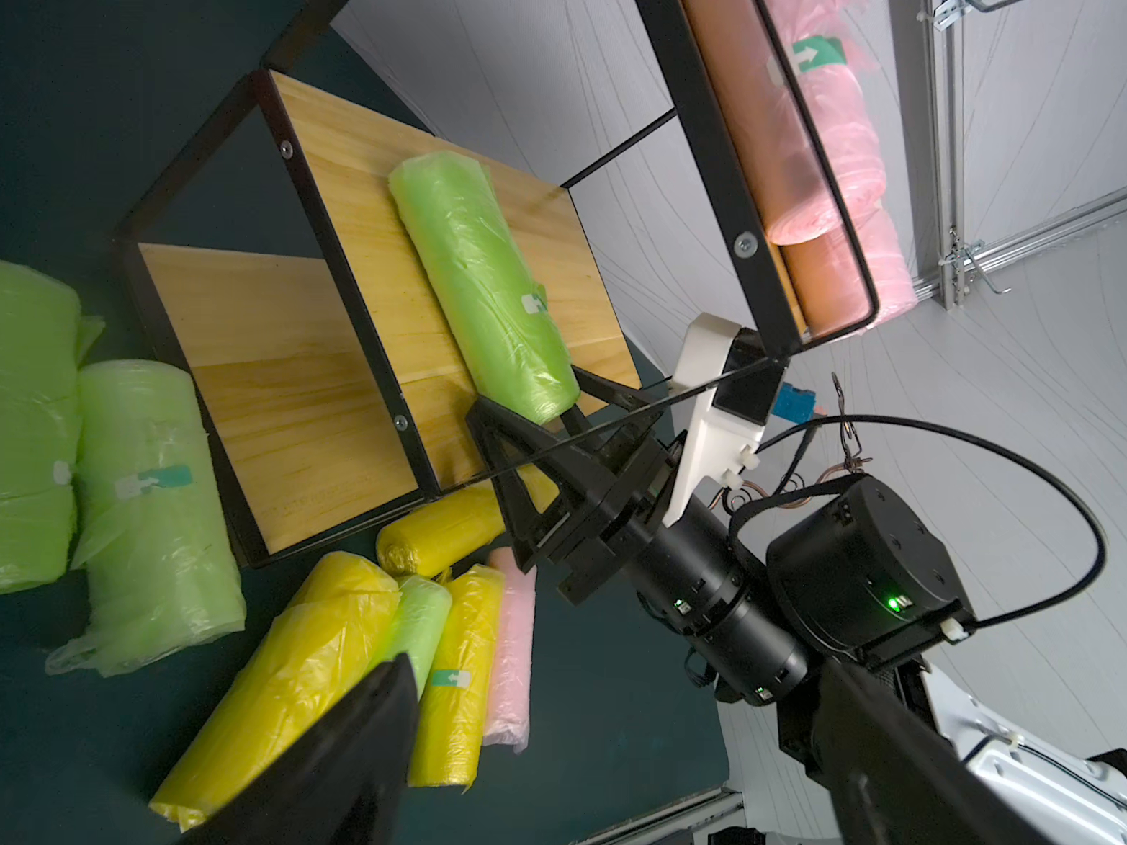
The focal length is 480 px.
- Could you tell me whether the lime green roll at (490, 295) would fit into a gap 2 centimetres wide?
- nope
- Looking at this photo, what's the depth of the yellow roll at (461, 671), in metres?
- around 0.358 metres
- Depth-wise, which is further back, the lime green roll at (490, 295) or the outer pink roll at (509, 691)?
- the outer pink roll
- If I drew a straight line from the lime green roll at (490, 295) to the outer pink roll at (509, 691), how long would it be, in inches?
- around 11.7 inches
